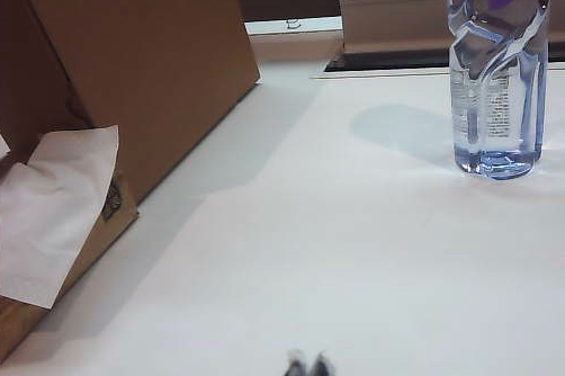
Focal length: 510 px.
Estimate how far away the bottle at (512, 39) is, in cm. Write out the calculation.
Real size: about 5.6 cm
Edge pixels: (454, 39), (547, 39)
Size in the image = 547 - 454 = 93 px
Depth = focal length * real size / size in the image = 510 * 5.6 / 93 = 30.7 cm
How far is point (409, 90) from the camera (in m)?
0.500
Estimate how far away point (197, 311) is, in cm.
29.5
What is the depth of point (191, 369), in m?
0.261
